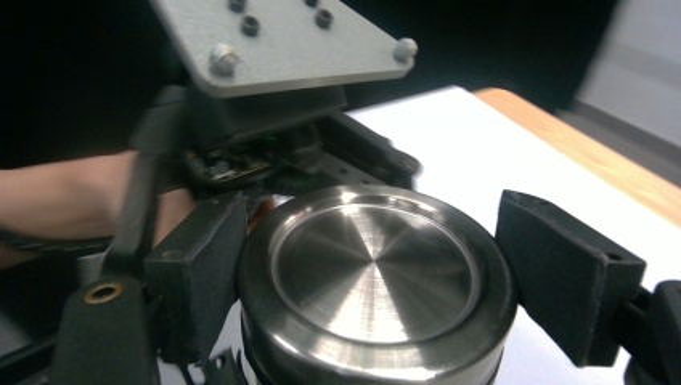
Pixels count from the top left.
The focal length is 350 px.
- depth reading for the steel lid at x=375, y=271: 0.08 meters
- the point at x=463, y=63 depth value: 1.13 meters
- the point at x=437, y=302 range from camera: 0.08 meters
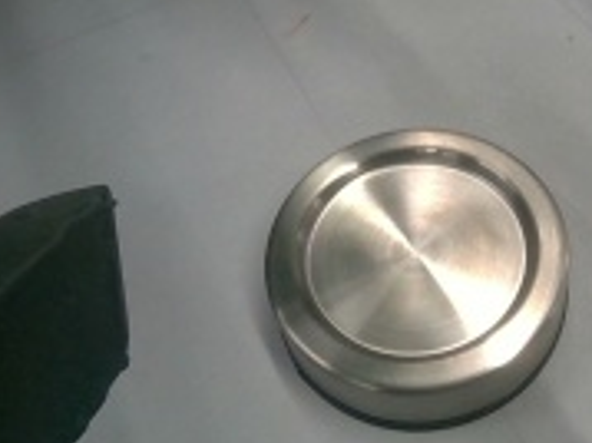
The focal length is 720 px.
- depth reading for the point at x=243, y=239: 0.20 meters
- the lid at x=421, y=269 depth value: 0.17 meters
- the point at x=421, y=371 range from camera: 0.15 meters
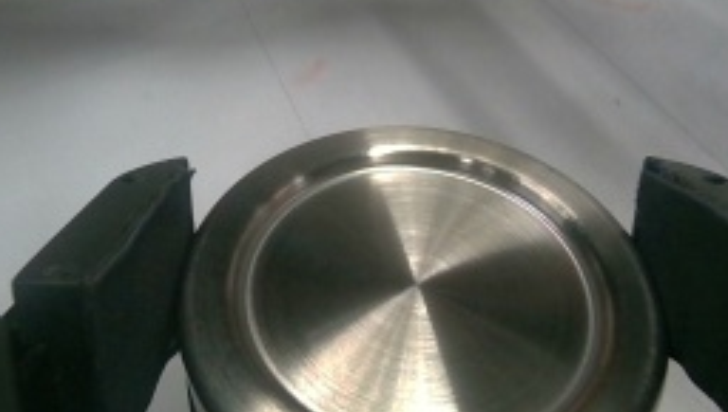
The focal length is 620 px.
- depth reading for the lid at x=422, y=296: 0.08 meters
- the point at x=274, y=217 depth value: 0.09 meters
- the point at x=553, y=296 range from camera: 0.09 meters
